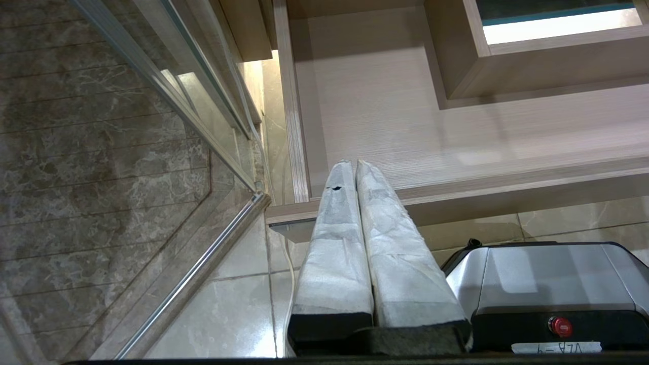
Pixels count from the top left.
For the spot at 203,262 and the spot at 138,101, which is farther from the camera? spot at 138,101
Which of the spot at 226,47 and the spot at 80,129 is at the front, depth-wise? spot at 226,47
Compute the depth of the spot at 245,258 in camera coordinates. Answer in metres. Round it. 0.69
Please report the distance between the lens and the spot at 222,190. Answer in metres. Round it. 0.71
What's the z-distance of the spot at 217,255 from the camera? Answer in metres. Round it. 0.67
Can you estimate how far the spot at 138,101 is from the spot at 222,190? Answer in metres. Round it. 0.31
